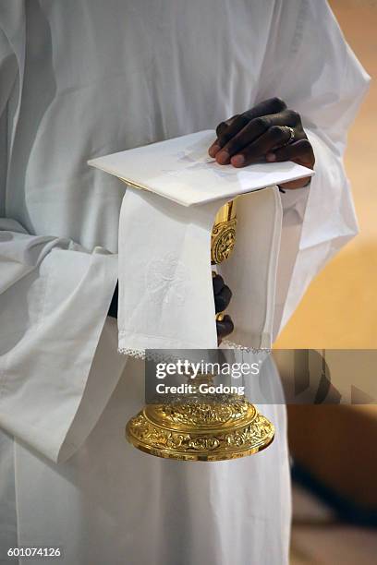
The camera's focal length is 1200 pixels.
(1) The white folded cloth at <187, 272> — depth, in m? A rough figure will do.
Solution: Approximately 1.1 m
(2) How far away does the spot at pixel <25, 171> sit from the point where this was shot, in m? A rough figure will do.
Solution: Approximately 1.3 m
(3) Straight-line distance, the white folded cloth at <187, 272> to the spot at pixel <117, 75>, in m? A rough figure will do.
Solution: Approximately 0.3 m
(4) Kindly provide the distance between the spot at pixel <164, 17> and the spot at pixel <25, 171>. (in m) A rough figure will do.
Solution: Approximately 0.2 m
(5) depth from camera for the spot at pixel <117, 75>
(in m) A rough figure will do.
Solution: Approximately 1.2 m
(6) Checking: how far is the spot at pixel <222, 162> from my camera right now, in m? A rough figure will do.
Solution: Approximately 1.1 m
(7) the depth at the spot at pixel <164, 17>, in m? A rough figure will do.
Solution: Approximately 1.3 m
